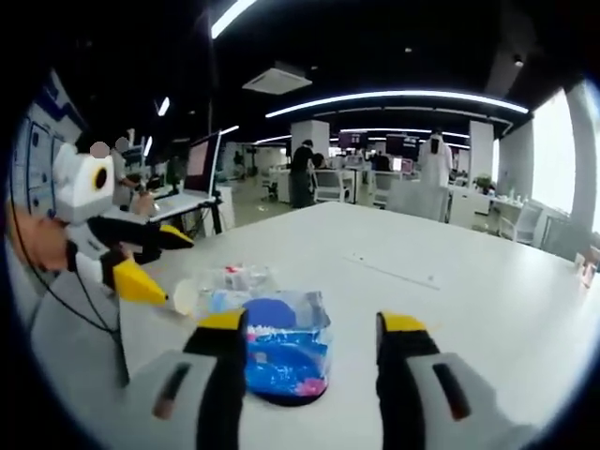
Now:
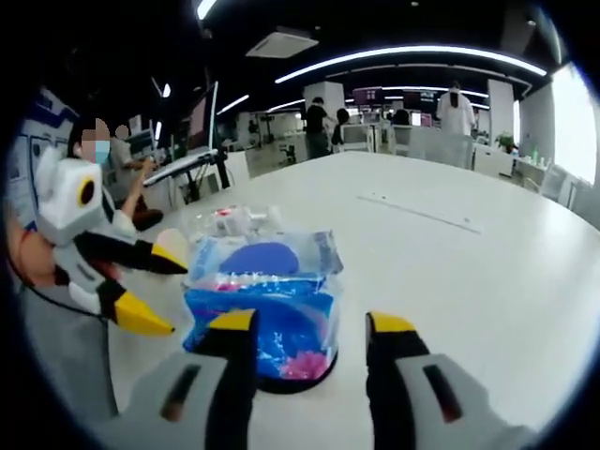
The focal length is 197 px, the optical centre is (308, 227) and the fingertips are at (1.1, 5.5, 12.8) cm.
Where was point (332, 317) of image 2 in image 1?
[326, 357]
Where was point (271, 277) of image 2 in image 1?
[280, 330]
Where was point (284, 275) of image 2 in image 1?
[285, 326]
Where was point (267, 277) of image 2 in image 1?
[276, 329]
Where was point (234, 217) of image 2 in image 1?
[241, 274]
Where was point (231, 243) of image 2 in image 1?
[238, 296]
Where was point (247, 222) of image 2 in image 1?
[250, 279]
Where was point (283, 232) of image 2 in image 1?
[281, 291]
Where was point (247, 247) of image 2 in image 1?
[252, 301]
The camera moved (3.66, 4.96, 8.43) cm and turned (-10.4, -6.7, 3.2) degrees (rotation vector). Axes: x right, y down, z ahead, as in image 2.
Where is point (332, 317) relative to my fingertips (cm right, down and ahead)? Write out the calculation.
Match in image 1: (326, 357)
Lens distortion: too large to triangulate
Depth by eye ~ 13.5 cm
Right of the camera ~ 1.8 cm
Down from the camera ~ 6.7 cm
Offset = (right, down, depth) - fingertips = (1.8, 6.7, 13.5) - (1.1, 5.5, 12.8) = (0.7, 1.2, 0.7) cm
If I closed now, would that point be between the fingertips? maybe
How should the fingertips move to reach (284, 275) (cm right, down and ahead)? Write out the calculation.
Match in image 1: (285, 326)
Lens distortion: small
With the camera's turn undone = (285, 326) rotated by (10.4, 6.7, -3.2) degrees = (313, 285)
Parallax in x = 313 - 284 = 29 px
Pixels from centre = 313 - 308 = 5 px
Depth = (focal length * move right - pixels from centre * move ahead) / parallax = (197 * 3.66 - 5 * 8.43) / 29 = (721.02 - 42.15) / 29 = 678.87 / 29 = 23.4 cm
Right of the camera = (x - centre x) * depth / focal length = (284 - 308) * 23.4 / 197 = -2.9 cm
Down from the camera = (y - centre y) * depth / focal length = (275 - 227) * 23.4 / 197 = 5.7 cm
Offset = (right, down, depth) - fingertips = (-2.9, 5.7, 23.4) - (1.1, 5.5, 12.8) = (-4.0, 0.2, 10.6) cm
If I closed now, would that point be between the fingertips? no
